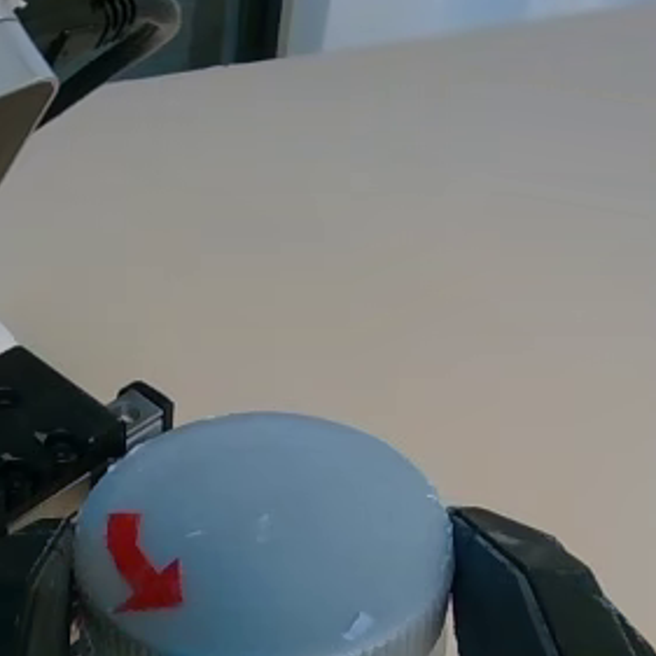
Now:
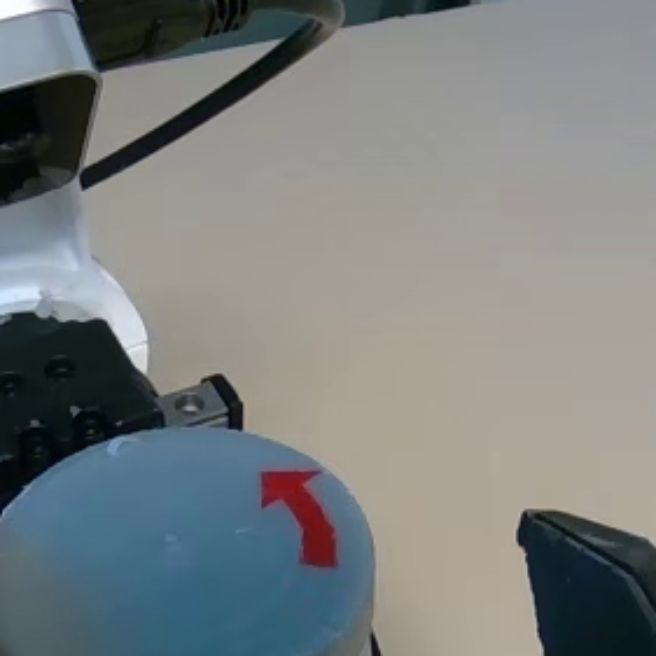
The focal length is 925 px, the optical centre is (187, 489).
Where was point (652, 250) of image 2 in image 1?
[488, 293]
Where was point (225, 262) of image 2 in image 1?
[64, 312]
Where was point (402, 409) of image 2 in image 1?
hidden
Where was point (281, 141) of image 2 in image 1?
[112, 186]
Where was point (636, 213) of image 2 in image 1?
[467, 257]
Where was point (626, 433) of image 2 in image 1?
[491, 476]
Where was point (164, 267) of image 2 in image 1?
out of view
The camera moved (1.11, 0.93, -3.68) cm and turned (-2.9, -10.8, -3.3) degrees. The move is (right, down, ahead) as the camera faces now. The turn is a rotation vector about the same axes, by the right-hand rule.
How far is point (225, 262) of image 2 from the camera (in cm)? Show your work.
Same point in image 1: (64, 312)
Lens distortion: small
Without the rotation = (64, 312) rotated by (2.9, 10.8, 3.3) degrees = (250, 262)
Shift in x = 250 - 225 = 25 px
Pixels from centre = 250 - 187 = 63 px
Depth = (focal length · move right - pixels from centre · move ahead) / shift = (925 · 1.11 - 63 · (-3.68)) / 25 = (1026.75 - (-231.84)) / 25 = 1258.59 / 25 = 50.3 cm
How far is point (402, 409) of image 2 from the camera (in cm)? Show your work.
Same point in image 1: hidden, so can't triangulate
Estimated depth ≈ 41.7 cm
